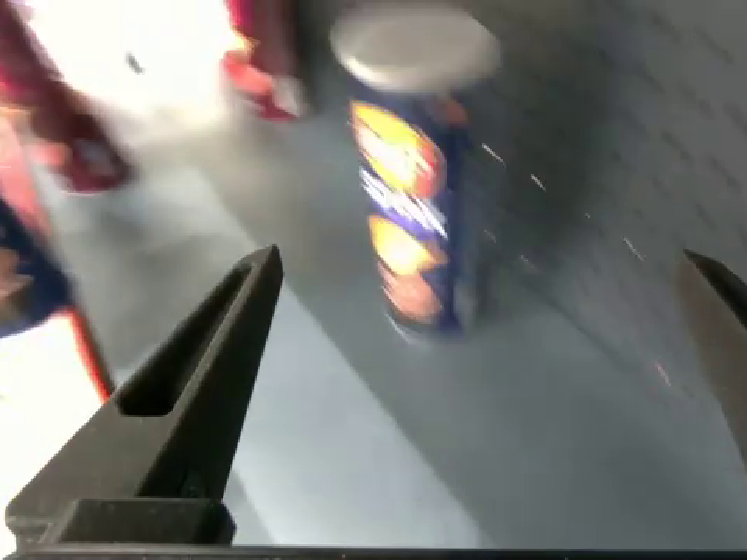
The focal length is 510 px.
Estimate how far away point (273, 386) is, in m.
0.36
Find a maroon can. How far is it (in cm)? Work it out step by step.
Location: (47, 109)
Edges: (7, 116), (58, 75)
Size in pixels = √((58 - 7)² + (116 - 75)²) = 65 px
Real size ≈ 5.2 cm
Distance = focal length × real size / size in pixels = 510 × 5.2 / 65 = 40.8 cm
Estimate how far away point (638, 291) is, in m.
0.33
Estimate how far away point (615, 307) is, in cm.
35.1
